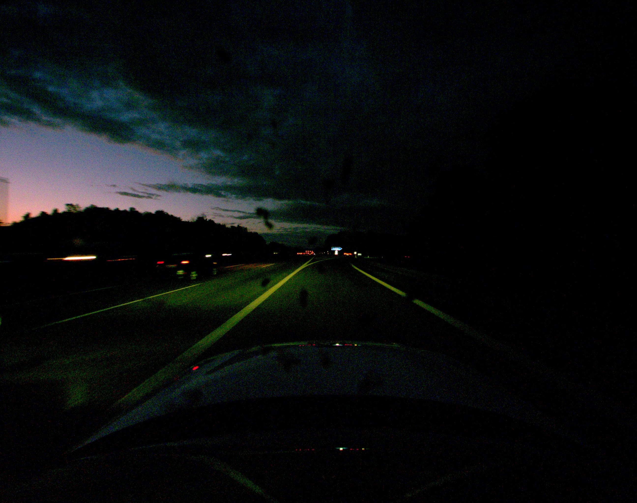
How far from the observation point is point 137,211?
79.2 m

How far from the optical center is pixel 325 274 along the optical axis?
14.9m

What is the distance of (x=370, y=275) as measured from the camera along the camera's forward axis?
47.9ft

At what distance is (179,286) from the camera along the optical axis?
10.6 metres

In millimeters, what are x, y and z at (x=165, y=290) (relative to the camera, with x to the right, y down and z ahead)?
(-6129, 1574, 9292)

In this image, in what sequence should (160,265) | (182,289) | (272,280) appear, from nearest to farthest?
(182,289) < (160,265) < (272,280)

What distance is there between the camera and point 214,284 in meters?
11.1

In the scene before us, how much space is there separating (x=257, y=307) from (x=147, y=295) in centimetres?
475

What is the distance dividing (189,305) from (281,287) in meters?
3.65

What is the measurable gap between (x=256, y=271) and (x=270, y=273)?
2.83 meters

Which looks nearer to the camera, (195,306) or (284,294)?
(195,306)

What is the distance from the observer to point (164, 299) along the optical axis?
7.57 m

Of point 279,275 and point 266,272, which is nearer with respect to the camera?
point 279,275

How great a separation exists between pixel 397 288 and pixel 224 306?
6.47 meters

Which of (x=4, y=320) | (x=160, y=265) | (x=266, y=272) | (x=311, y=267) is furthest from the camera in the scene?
(x=311, y=267)

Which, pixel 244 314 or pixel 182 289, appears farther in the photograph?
pixel 182 289

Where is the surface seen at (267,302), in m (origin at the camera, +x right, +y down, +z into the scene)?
(-1.61, 1.50, 6.93)

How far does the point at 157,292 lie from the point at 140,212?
90.3 metres

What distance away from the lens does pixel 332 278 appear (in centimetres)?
1300

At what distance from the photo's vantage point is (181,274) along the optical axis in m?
11.5

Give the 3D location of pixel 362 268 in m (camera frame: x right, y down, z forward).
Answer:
(3.37, 1.56, 20.13)

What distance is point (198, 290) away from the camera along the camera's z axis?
365 inches

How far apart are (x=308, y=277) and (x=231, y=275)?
528 cm
